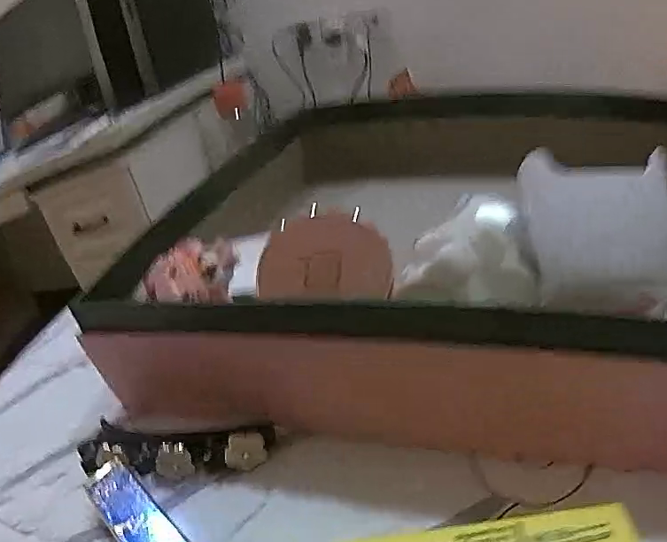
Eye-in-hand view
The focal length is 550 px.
sensor-to-blue flat box at (148, 528) distance = 16.3 cm
depth at the black studded hair clip at (182, 455) = 19.5 cm
the spot at (595, 329) depth from viewpoint = 12.6 cm
lens-to-spot at (652, 183) distance = 16.1 cm
measured depth of the spot at (283, 539) = 15.9 cm
dist the spot at (652, 183) to the blue flat box at (148, 528) = 20.5 cm
